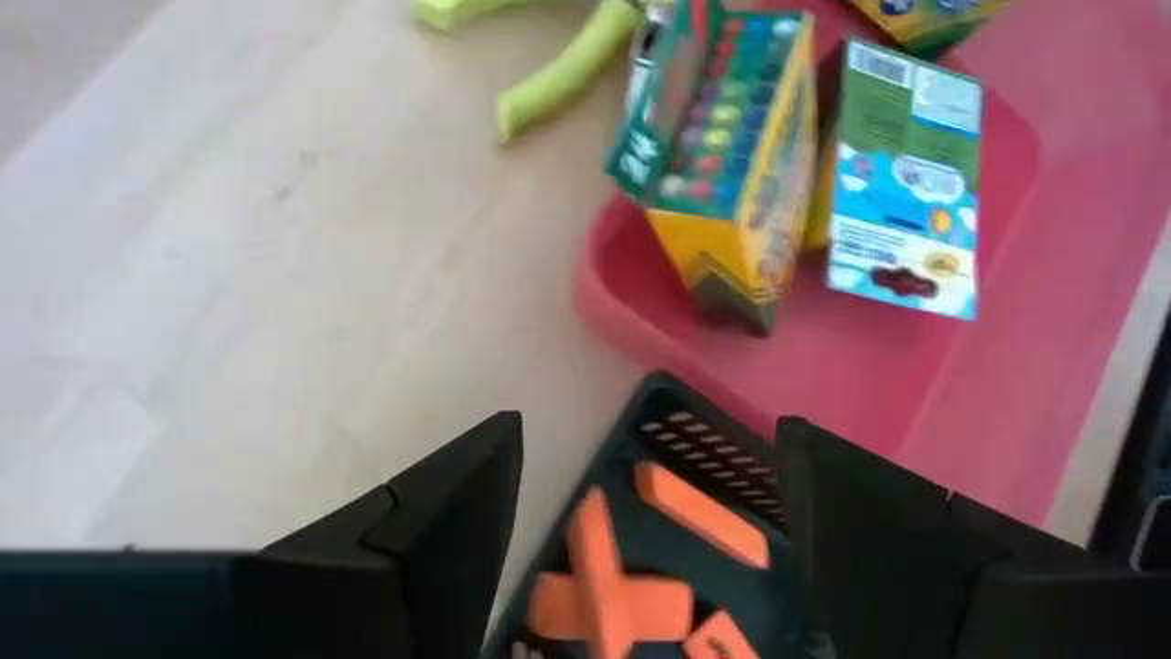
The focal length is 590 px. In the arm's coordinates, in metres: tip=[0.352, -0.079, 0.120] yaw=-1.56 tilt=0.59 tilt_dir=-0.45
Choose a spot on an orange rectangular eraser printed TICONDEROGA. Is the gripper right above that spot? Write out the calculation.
Orange rectangular eraser printed TICONDEROGA: pixel (668, 493)
Going straight down, the gripper lands at: (525, 441)
Error right in the image ≈ 0.053 m
Error up in the image ≈ -0.021 m
Image right, in the arm's axes = (cos(yaw), sin(yaw)) = (cos(-1.56), sin(-1.56)) = (0.011, -1.000)
Image up, in the arm's axes = (-sin(yaw), cos(yaw)) = (1.000, 0.011)
Move = error right × image right + error up × image up = 0.053 × (0.011, -1.000) + (-0.021) × (1.000, 0.011) = (-0.020, -0.053) m
New position = tip + move = (0.352, -0.079) + (-0.020, -0.053) = (0.332, -0.132) m
Length of the move = √((-0.020)² + (-0.053)²) = 0.057 m
Lined up (within 0.02 m)? 0.057 ≥ 0.02, so no
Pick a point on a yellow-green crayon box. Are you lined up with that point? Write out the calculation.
Yellow-green crayon box: pixel (718, 136)
Going straight down, the gripper lands at: (525, 441)
Error right in the image ≈ 0.038 m
Error up in the image ≈ 0.085 m
Image right, in the arm's axes = (cos(yaw), sin(yaw)) = (cos(-1.56), sin(-1.56)) = (0.011, -1.000)
Image up, in the arm's axes = (-sin(yaw), cos(yaw)) = (1.000, 0.011)
Move = error right × image right + error up × image up = 0.038 × (0.011, -1.000) + 0.085 × (1.000, 0.011) = (0.085, -0.037) m
New position = tip + move = (0.352, -0.079) + (0.085, -0.037) = (0.437, -0.116) m
Length of the move = √(0.085² + (-0.037)²) = 0.093 m
Lined up (within 0.02 m)? 0.093 ≥ 0.02, so no
